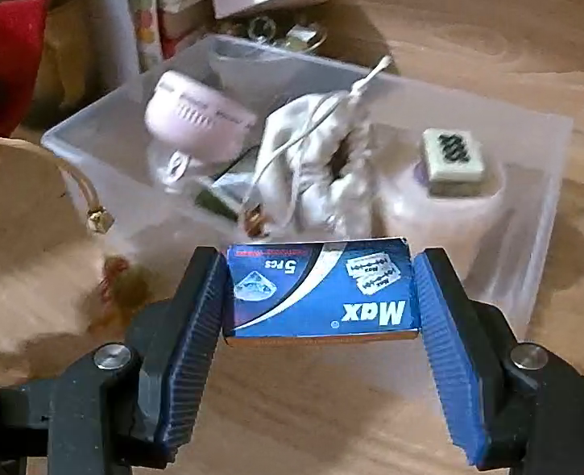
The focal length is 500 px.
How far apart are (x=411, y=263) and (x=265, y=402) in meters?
0.132

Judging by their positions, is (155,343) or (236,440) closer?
(155,343)

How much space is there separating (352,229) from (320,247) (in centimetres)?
10.8

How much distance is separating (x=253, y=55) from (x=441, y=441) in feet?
0.901

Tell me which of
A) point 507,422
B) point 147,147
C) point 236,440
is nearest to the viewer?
point 507,422

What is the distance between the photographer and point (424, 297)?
0.357ft

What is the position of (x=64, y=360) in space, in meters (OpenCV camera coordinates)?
(-0.118, 0.069, 0.237)

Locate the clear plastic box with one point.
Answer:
(525, 168)

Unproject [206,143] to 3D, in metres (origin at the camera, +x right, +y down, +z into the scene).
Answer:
(-0.045, -0.049, 0.257)

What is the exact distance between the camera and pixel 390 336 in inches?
4.55

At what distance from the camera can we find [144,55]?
1.290 ft

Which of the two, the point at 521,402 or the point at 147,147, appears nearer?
the point at 521,402

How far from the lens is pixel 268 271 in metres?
0.123

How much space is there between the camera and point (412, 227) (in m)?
0.218

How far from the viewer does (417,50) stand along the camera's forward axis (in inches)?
15.50

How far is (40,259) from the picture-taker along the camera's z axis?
0.942 feet

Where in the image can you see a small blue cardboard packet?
[321, 289]

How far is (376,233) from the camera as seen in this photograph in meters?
0.232

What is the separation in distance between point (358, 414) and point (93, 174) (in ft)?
0.572
